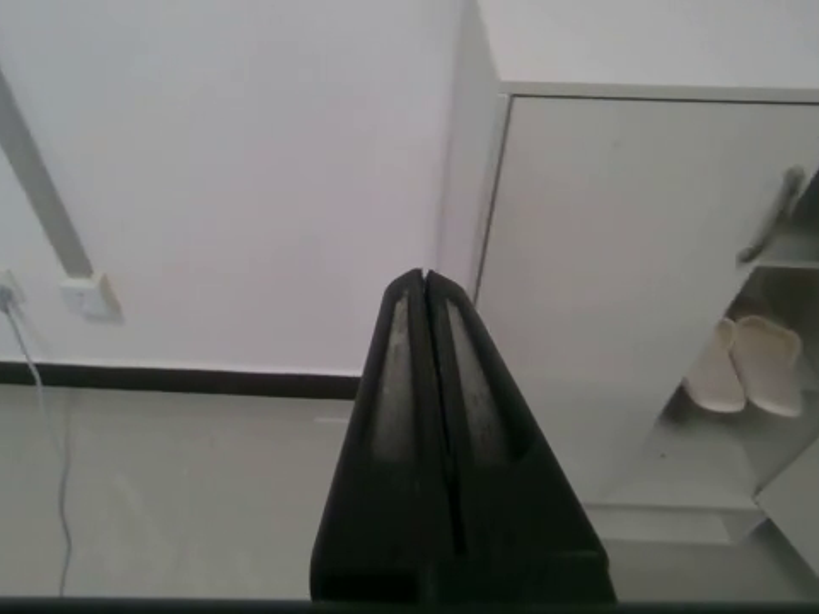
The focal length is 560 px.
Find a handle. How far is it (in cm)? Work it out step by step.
Location: (795, 173)
Edge pixels: (746, 263), (801, 169)
Size in pixels = sqrt((801 - 746)^2 + (263 - 169)^2) = 109 px
True size ≈ 7.8 cm
Depth = focal length * true size / size in pixels = 560 * 7.8 / 109 = 40.1 cm
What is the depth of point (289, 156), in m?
0.659
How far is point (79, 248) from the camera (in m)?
0.766
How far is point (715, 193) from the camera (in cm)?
38.3
